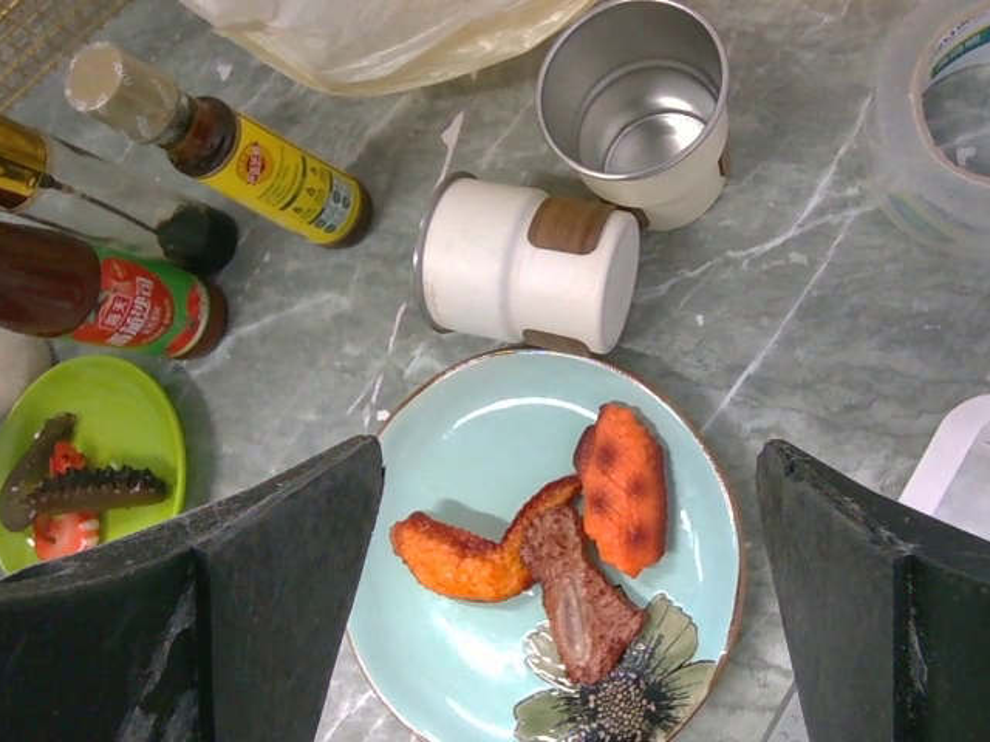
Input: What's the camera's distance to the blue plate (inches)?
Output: About 13.3 inches
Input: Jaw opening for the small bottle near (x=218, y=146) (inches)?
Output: About 1.4 inches
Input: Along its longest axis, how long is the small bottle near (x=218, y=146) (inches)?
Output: About 5.9 inches
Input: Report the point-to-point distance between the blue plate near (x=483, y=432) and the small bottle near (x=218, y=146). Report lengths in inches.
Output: About 6.8 inches
